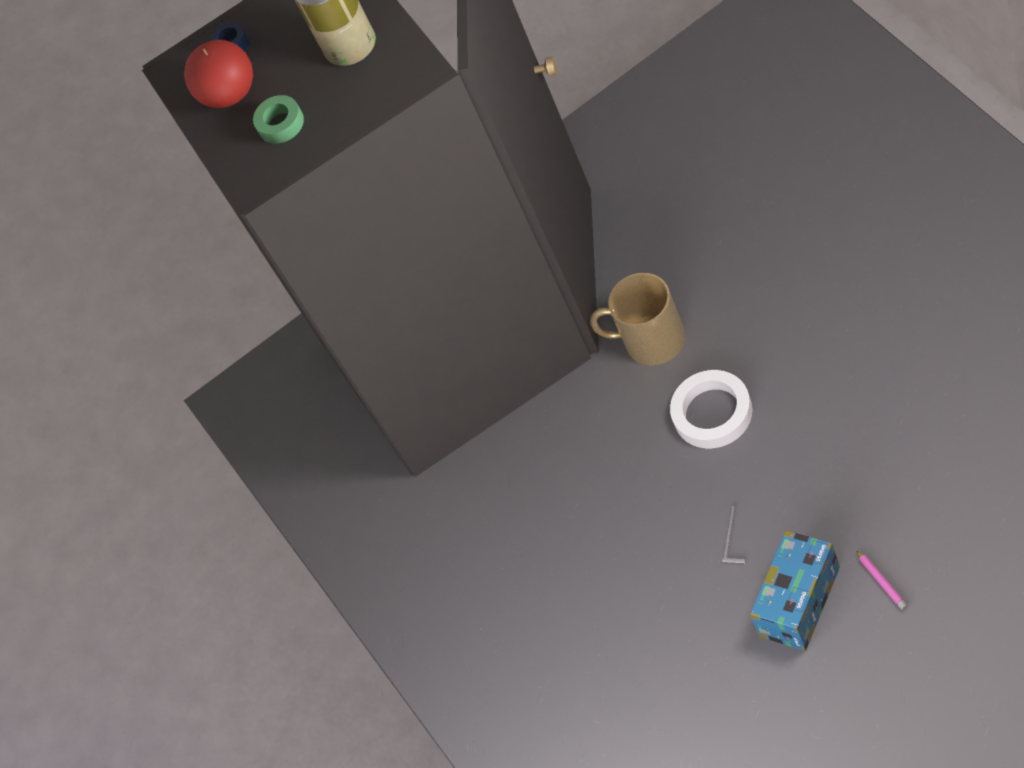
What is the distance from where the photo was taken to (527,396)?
10.199 ft

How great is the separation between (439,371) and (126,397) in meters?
1.49

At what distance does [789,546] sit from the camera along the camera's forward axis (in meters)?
2.81

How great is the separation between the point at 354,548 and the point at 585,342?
1.423ft

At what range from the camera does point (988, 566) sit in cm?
280.1

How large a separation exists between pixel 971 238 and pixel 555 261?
1.951 feet

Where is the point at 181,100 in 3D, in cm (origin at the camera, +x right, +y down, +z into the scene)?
(-40.3, -34.6, 268.7)

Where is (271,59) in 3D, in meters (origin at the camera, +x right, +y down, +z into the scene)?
(-0.293, -0.395, 2.681)

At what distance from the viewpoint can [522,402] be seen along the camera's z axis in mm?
3112

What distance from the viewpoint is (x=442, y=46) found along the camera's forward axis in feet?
14.89

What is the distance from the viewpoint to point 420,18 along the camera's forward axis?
4.60m

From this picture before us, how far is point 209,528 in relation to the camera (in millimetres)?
4090

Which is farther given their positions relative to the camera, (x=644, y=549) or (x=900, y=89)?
(x=900, y=89)

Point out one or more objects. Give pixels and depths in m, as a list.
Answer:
- mug (643, 319): 3.129 m

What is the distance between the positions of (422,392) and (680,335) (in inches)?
14.90

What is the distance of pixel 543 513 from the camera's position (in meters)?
3.02

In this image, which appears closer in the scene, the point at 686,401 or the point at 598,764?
the point at 598,764

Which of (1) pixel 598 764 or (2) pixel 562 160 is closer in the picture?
(1) pixel 598 764
